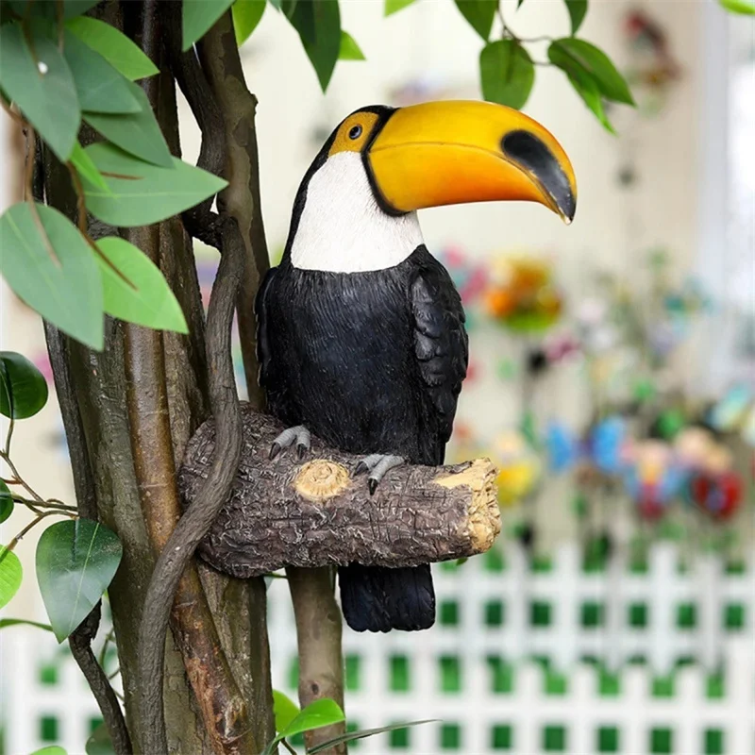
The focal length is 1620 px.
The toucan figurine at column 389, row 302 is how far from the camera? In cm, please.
105.3
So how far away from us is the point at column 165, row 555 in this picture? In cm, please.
93.0
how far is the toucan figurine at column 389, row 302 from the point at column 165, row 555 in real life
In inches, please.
9.2
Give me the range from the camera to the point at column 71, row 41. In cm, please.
78.6
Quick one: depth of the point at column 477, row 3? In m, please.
1.120
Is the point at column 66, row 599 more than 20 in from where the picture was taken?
Yes
